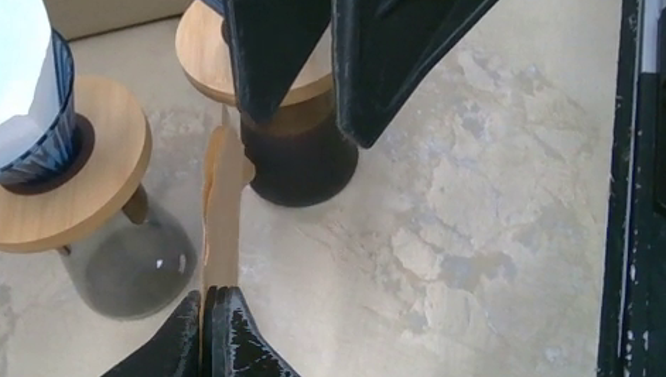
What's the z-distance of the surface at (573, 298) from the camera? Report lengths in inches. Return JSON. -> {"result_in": 15.8}
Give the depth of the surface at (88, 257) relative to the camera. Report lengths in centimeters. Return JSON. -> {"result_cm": 36.6}
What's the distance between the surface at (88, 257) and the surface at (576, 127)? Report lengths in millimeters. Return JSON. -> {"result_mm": 362}
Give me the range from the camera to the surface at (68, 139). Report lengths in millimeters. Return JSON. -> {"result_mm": 299}
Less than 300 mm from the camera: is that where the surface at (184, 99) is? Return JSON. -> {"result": false}
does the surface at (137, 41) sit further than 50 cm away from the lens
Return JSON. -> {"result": true}
